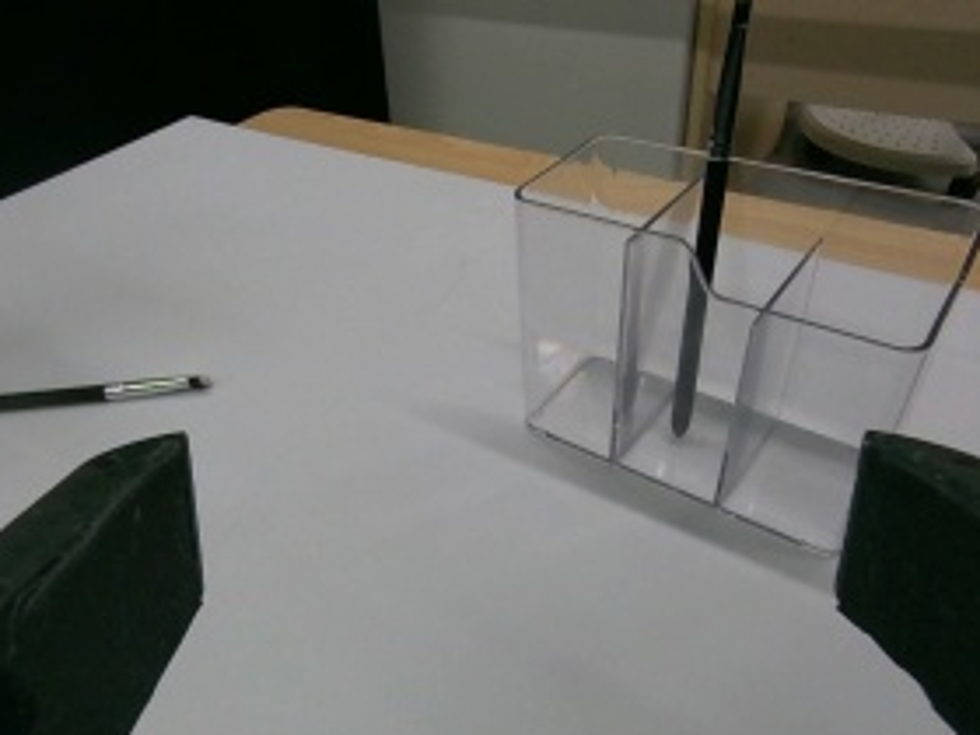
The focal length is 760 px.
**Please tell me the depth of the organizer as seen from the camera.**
around 24.7 cm

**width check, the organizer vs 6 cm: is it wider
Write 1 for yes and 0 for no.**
1

